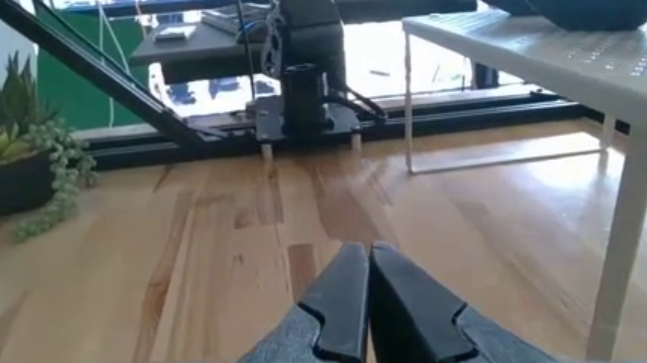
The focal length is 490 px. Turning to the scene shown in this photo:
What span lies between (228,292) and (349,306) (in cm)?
28.2

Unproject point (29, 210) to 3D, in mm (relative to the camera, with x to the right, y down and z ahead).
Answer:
(-292, 28, 482)

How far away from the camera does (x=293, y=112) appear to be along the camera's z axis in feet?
1.93

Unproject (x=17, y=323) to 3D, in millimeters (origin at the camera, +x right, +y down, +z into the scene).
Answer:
(-204, 94, 324)

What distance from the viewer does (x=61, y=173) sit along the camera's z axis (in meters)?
0.47

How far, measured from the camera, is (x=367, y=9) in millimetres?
1002

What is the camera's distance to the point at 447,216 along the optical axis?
0.42m

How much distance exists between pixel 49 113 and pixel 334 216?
0.32 metres

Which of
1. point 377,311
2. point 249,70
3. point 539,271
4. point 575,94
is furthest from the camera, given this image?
point 249,70

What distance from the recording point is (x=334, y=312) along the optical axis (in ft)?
0.23

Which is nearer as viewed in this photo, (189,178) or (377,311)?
(377,311)

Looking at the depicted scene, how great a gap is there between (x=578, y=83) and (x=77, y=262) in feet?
1.22

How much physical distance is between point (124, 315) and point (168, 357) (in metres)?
0.06

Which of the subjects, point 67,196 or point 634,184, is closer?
point 634,184

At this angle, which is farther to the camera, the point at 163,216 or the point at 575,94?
the point at 163,216

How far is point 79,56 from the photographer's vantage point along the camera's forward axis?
1.716 ft

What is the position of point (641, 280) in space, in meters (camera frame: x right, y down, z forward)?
(0.210, 0.066, 0.320)

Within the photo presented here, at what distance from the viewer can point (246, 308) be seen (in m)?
0.32

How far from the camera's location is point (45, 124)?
0.49 m

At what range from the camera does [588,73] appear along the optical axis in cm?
21.0

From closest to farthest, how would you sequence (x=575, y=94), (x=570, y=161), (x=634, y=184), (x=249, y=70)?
(x=634, y=184) < (x=575, y=94) < (x=570, y=161) < (x=249, y=70)

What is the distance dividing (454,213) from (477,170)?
9.8cm

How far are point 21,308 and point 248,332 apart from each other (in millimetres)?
167
